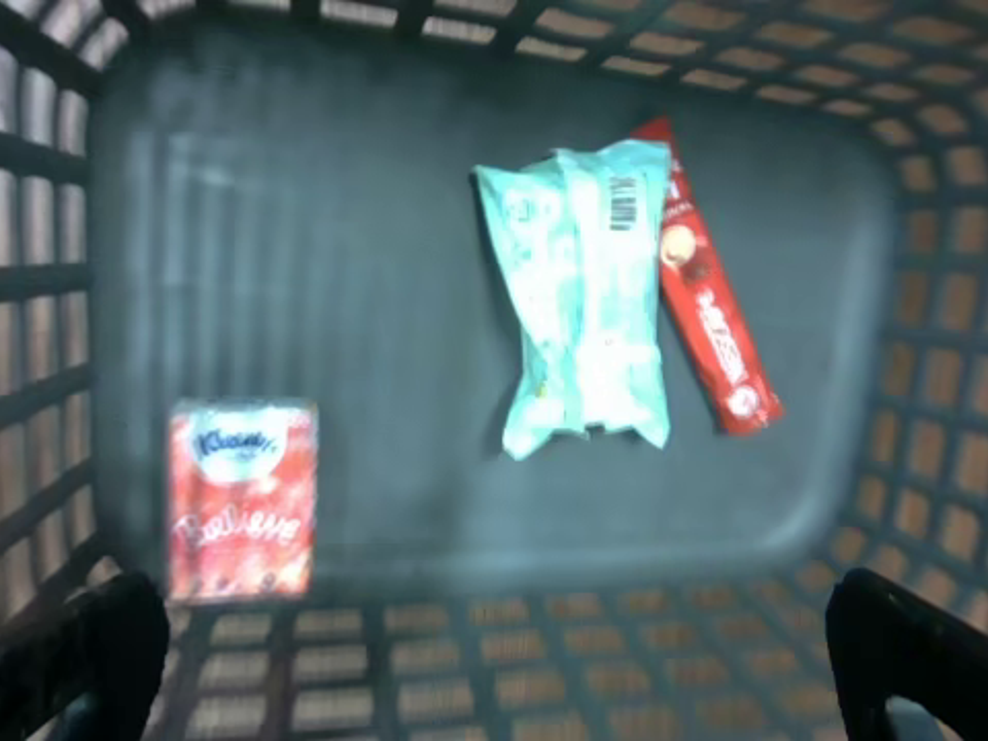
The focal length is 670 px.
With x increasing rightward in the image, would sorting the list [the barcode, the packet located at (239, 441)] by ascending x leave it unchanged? No.
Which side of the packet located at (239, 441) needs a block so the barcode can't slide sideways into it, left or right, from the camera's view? Right.
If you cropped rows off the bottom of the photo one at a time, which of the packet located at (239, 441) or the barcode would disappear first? The packet.
